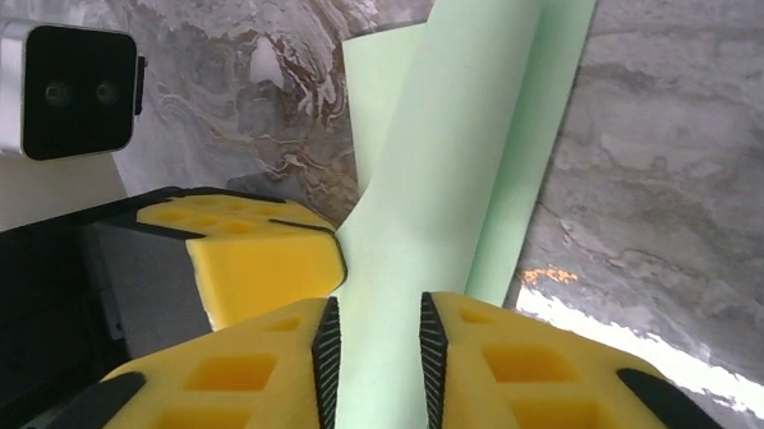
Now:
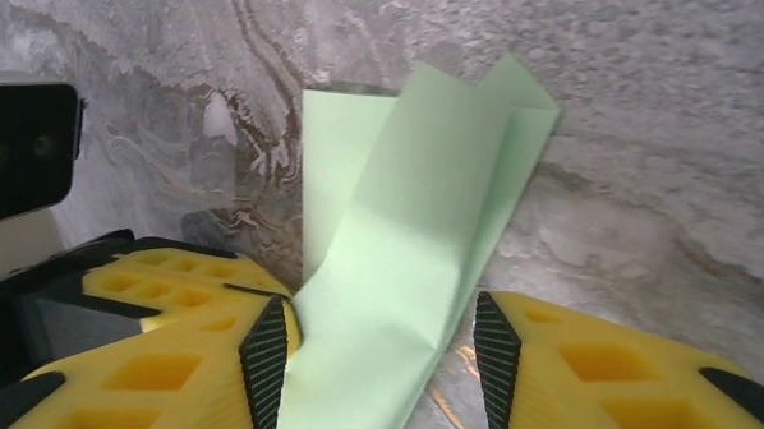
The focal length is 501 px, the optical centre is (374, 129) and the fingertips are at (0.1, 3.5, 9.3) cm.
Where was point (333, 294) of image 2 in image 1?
[374, 223]
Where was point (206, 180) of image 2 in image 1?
[253, 127]
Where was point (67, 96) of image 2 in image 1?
[126, 45]
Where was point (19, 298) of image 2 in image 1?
[81, 228]
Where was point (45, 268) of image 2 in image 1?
[105, 204]
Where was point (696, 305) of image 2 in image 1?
out of view
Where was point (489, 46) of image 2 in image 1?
out of view
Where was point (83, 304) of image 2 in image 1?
[136, 229]
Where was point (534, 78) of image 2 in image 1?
out of view
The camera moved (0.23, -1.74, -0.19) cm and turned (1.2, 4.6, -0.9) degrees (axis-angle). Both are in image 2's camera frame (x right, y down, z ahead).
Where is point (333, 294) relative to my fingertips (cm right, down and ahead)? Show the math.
Match in image 1: (374, 223)
Lens distortion: small
Corrected for the turn = (374, 223) rotated by (-1.2, -4.6, 0.9) degrees = (332, 234)
Parallax in y = 234 - 294 = -60 px
Pixels from centre = 234 - 129 = 105 px
Depth = (focal length * move down - pixels from centre * move ahead) / parallax = (501 * (-1.74) - 105 * (-0.19)) / (-60) = (-871.74 - (-19.95)) / (-60) = -851.79 / (-60) = 14.2 cm
Right of the camera = (x - centre x) * depth / focal length = (333 - 374) * 14.2 / 501 = -1.2 cm
Down from the camera = (y - centre y) * depth / focal length = (294 - 129) * 14.2 / 501 = 4.7 cm
Offset = (right, down, depth) - fingertips = (-1.2, 4.7, 14.2) - (0.1, 3.5, 9.3) = (-1.3, 1.2, 4.9) cm
Between the fingers? no
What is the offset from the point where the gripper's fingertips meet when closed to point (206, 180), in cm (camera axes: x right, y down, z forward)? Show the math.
Match in image 1: (253, 127)
Lens distortion: small
Corrected for the turn = (253, 127) rotated by (-1.2, -4.6, 0.9) degrees = (209, 135)
Parallax in y = 135 - 180 = -45 px
Pixels from centre = 135 - 129 = 6 px
Depth = (focal length * move down - pixels from centre * move ahead) / parallax = (501 * (-1.74) - 6 * (-0.19)) / (-45) = (-871.74 - (-1.14)) / (-45) = -870.6 / (-45) = 19.3 cm
Right of the camera = (x - centre x) * depth / focal length = (206 - 374) * 19.3 / 501 = -6.5 cm
Down from the camera = (y - centre y) * depth / focal length = (180 - 129) * 19.3 / 501 = 2.0 cm
Offset = (right, down, depth) - fingertips = (-6.5, 2.0, 19.3) - (0.1, 3.5, 9.3) = (-6.6, -1.5, 10.0) cm
Between the fingers? no
